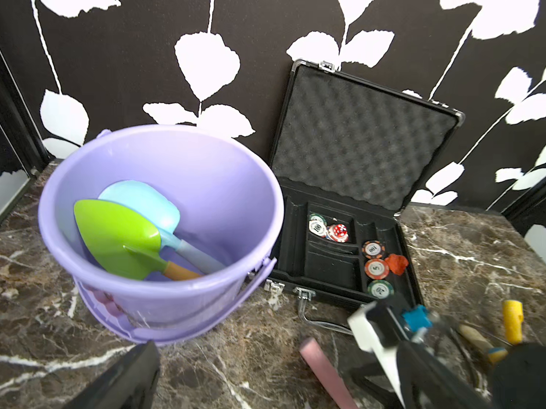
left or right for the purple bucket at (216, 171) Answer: left
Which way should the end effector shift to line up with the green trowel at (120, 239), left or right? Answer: left
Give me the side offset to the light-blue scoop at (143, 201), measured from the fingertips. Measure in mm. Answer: left by 156
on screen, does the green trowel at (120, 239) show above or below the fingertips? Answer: above
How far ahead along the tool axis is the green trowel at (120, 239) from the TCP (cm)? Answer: 16.6
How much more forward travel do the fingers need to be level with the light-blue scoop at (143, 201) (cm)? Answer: 20.4
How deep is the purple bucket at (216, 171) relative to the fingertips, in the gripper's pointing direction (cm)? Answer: 25.5
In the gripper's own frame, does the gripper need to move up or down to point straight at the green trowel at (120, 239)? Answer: down
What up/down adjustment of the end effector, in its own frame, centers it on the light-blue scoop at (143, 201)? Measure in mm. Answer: down by 32
